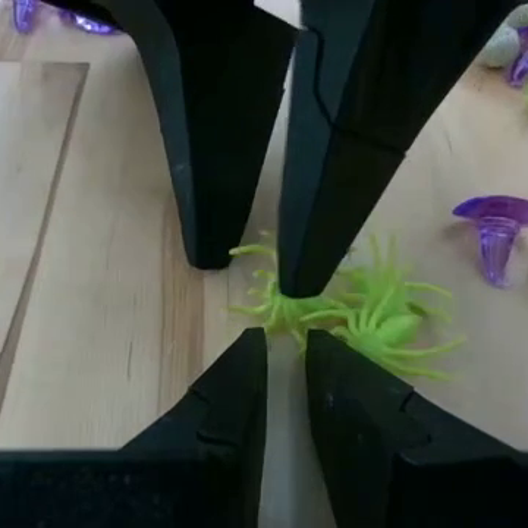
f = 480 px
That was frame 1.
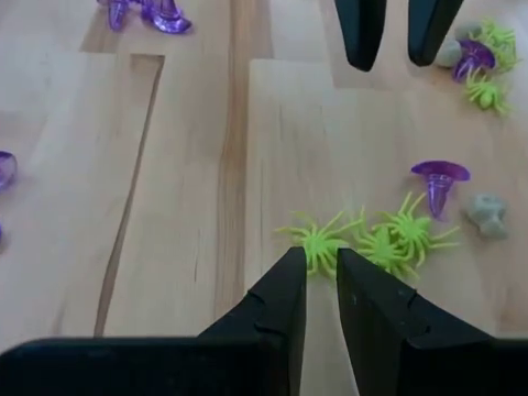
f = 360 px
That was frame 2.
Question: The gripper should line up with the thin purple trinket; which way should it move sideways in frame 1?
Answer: right

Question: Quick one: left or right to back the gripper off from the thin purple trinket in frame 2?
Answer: left

